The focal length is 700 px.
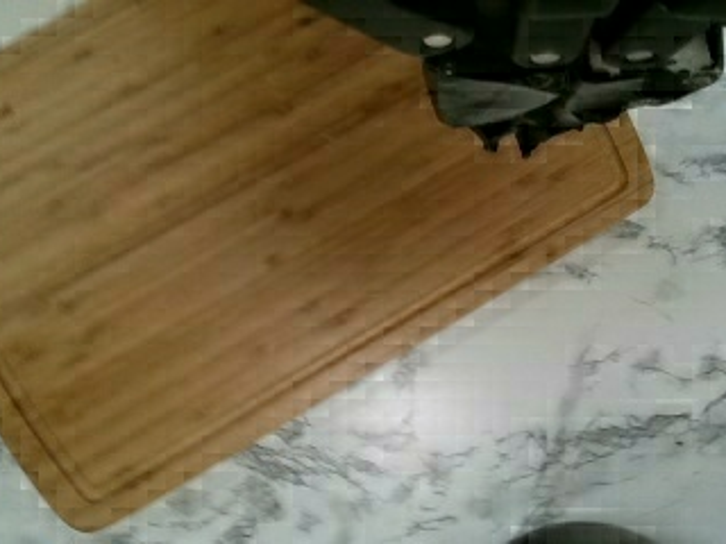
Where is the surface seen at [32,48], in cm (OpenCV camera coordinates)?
(-20.7, -14.0, 44.6)

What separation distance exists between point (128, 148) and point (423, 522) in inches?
11.28

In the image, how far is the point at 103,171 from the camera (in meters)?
0.43

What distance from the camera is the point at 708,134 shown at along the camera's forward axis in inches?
17.50

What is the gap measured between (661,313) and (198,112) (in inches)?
12.28

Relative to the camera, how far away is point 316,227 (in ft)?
1.38

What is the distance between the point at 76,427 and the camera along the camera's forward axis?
1.338 ft

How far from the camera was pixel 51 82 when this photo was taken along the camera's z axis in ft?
1.44

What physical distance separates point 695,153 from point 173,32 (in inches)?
13.37

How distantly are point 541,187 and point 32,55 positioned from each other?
0.33m

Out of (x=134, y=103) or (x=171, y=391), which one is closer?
(x=171, y=391)

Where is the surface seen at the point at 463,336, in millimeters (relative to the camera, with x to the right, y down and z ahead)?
(62, 39, 425)

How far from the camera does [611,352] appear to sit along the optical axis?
1.398ft

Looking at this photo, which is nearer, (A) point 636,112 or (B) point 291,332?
(B) point 291,332

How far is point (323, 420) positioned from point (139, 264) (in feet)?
0.47

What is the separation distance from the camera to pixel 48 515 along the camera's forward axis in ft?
1.34

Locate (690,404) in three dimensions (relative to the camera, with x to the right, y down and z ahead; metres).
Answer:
(0.200, 0.081, 0.424)

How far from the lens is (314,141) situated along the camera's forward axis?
430mm

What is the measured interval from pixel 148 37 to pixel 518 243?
26.4cm

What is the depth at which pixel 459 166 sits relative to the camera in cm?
42.7
